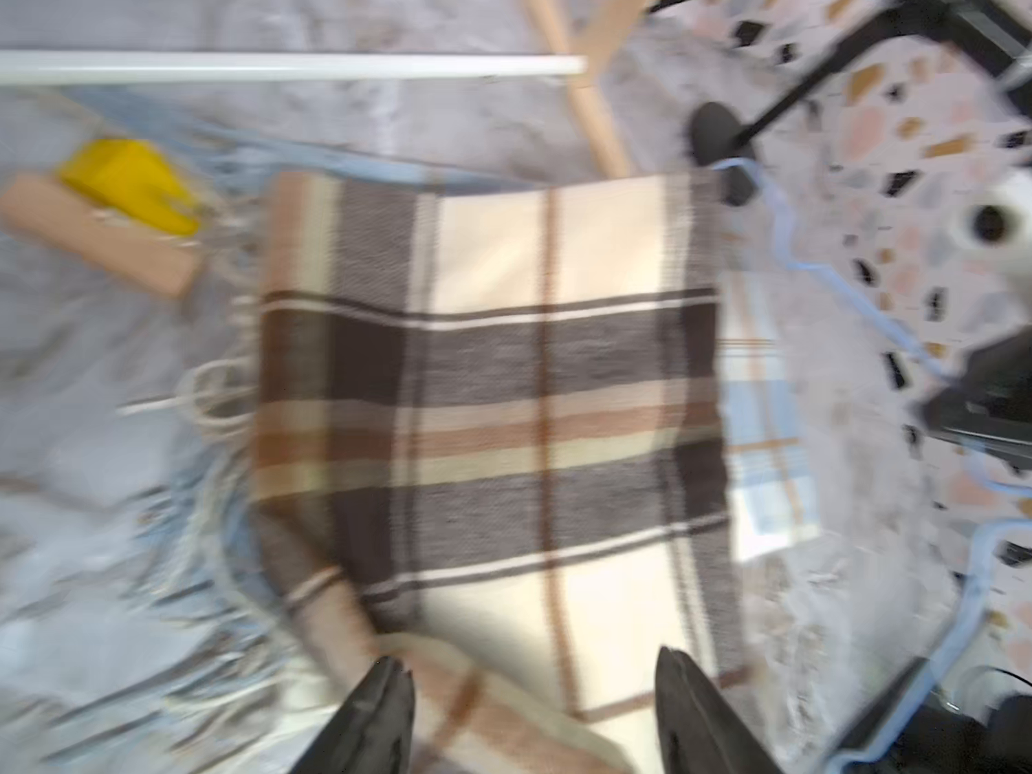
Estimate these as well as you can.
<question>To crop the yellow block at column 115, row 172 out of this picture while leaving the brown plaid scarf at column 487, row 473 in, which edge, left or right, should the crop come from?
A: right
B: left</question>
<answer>B</answer>
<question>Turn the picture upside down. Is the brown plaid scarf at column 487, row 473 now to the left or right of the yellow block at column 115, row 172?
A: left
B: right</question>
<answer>A</answer>
